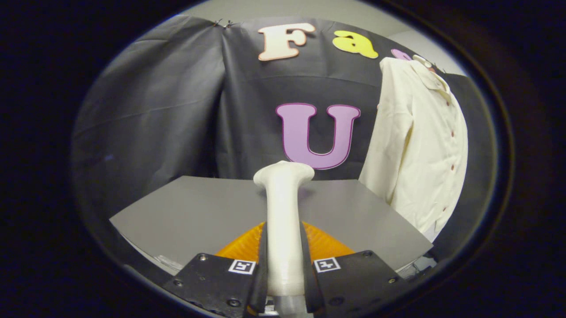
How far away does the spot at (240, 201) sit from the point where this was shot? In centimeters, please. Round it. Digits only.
26

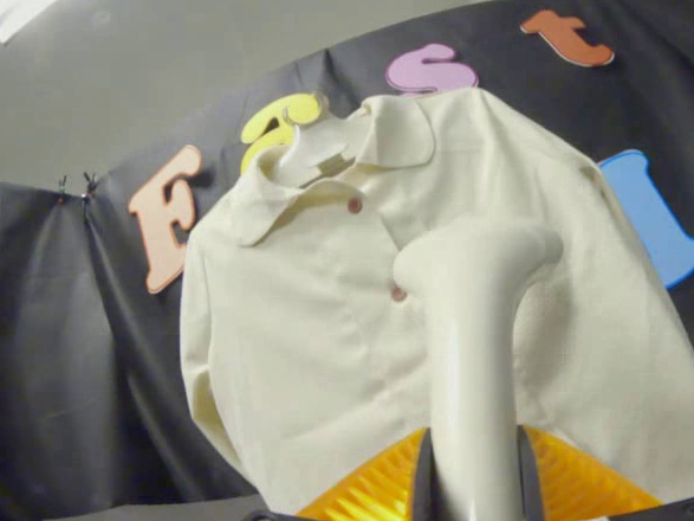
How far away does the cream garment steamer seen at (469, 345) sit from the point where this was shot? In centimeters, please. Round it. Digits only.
14

